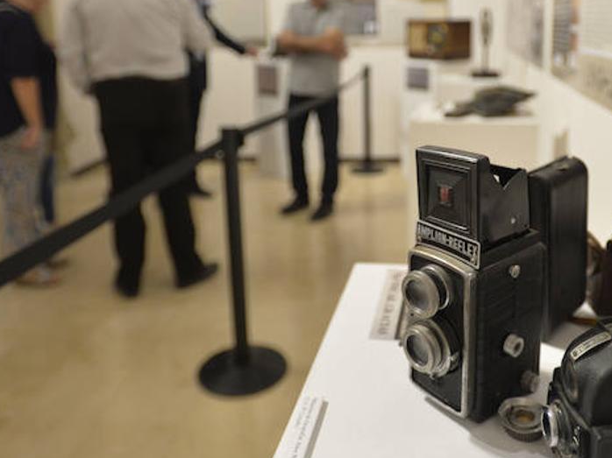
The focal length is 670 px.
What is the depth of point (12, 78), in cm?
301.8
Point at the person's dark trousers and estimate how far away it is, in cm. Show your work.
Pixel: (142, 153)
Edge pixels: (137, 78), (180, 281)
Size in the image = √((180 − 137)² + (281 − 78)²) = 208 px
Physical size ≈ 99.3 cm
Distance = focal length × physical size / size in the image = 670 × 99.3 / 208 = 319.9 cm
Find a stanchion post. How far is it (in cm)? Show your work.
Pixel: (241, 357)
Edge pixels: (230, 127), (244, 395)
Size in the image = √((244 − 230)² + (395 − 127)²) = 268 px
Physical size ≈ 101.8 cm
Distance = focal length × physical size / size in the image = 670 × 101.8 / 268 = 254.5 cm
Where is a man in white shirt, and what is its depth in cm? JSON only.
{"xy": [137, 93], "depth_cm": 305.3}
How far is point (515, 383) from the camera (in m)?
1.166
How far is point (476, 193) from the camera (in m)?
1.093
